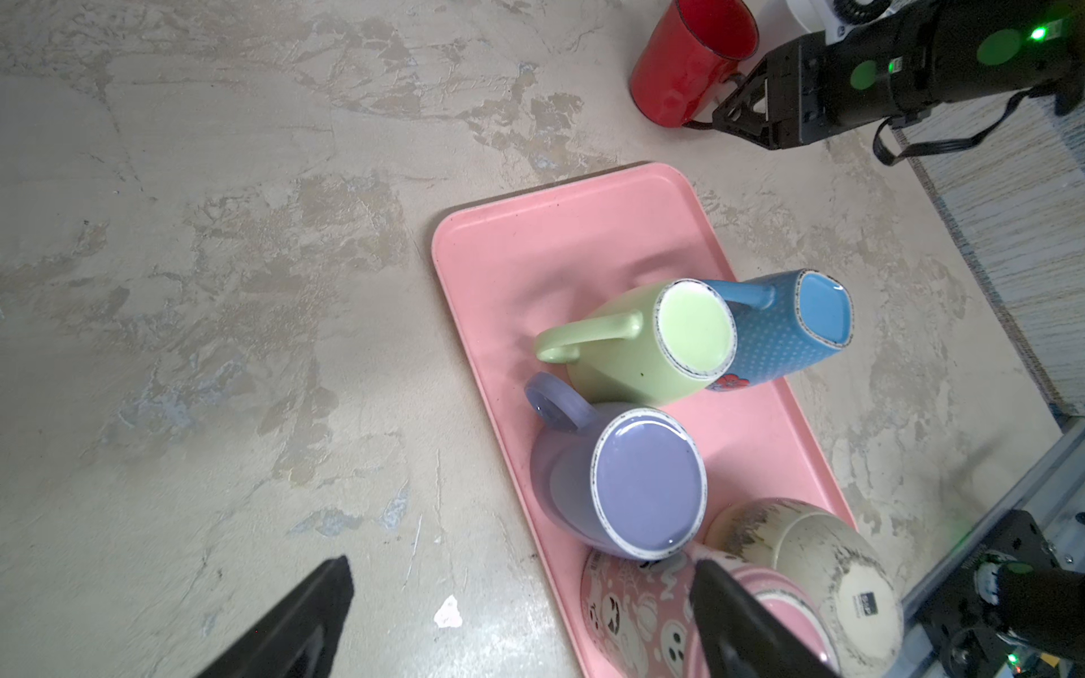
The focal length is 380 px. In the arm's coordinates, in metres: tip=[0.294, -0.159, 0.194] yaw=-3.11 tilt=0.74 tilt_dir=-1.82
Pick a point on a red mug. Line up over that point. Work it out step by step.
Red mug: at (710, 57)
Going straight down, the gripper lands at: (452, 469)
Gap right in the image ≈ 0.204 m
Gap up in the image ≈ 0.315 m
Image right, in the arm's axes = (cos(yaw), sin(yaw)) = (cos(-3.11), sin(-3.11)) = (-1.000, -0.032)
Image up, in the arm's axes = (-sin(yaw), cos(yaw)) = (0.032, -1.000)
Move = gap right × image right + gap up × image up = 0.204 × (-1.000, -0.032) + 0.315 × (0.032, -1.000) = (-0.194, -0.322) m
Goal = tip + move = (0.294, -0.159) + (-0.194, -0.322) = (0.100, -0.481) m
Length of the move = √((-0.194)² + (-0.322)²) = 0.376 m
Already lined up (within 0.02 m)? 0.376 ≥ 0.02, so no
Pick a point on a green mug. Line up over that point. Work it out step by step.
Green mug: at (650, 349)
Going straight down, the gripper lands at: (452, 469)
Gap right in the image ≈ 0.102 m
Gap up in the image ≈ 0.067 m
Image right, in the arm's axes = (cos(yaw), sin(yaw)) = (cos(-3.11), sin(-3.11)) = (-1.000, -0.032)
Image up, in the arm's axes = (-sin(yaw), cos(yaw)) = (0.032, -1.000)
Move = gap right × image right + gap up × image up = 0.102 × (-1.000, -0.032) + 0.067 × (0.032, -1.000) = (-0.100, -0.070) m
Goal = tip + move = (0.294, -0.159) + (-0.100, -0.070) = (0.194, -0.229) m
Length of the move = √((-0.100)² + (-0.070)²) = 0.122 m
Already lined up (within 0.02 m)? 0.122 ≥ 0.02, so no
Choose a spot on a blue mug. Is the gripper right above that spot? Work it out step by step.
Blue mug: at (789, 309)
Going straight down, the gripper lands at: (452, 469)
Gap right in the image ≈ 0.208 m
Gap up in the image ≈ 0.095 m
Image right, in the arm's axes = (cos(yaw), sin(yaw)) = (cos(-3.11), sin(-3.11)) = (-1.000, -0.032)
Image up, in the arm's axes = (-sin(yaw), cos(yaw)) = (0.032, -1.000)
Move = gap right × image right + gap up × image up = 0.208 × (-1.000, -0.032) + 0.095 × (0.032, -1.000) = (-0.205, -0.102) m
Goal = tip + move = (0.294, -0.159) + (-0.205, -0.102) = (0.089, -0.261) m
Length of the move = √((-0.205)² + (-0.102)²) = 0.229 m
Lined up (within 0.02 m)? 0.229 ≥ 0.02, so no
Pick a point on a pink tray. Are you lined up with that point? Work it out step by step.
Pink tray: at (537, 255)
Going straight down, the gripper lands at: (452, 469)
Gap right in the image ≈ 0.066 m
Gap up in the image ≈ 0.159 m
Image right, in the arm's axes = (cos(yaw), sin(yaw)) = (cos(-3.11), sin(-3.11)) = (-1.000, -0.032)
Image up, in the arm's axes = (-sin(yaw), cos(yaw)) = (0.032, -1.000)
Move = gap right × image right + gap up × image up = 0.066 × (-1.000, -0.032) + 0.159 × (0.032, -1.000) = (-0.061, -0.161) m
Goal = tip + move = (0.294, -0.159) + (-0.061, -0.161) = (0.233, -0.320) m
Length of the move = √((-0.061)² + (-0.161)²) = 0.172 m
Lined up (within 0.02 m)? 0.172 ≥ 0.02, so no
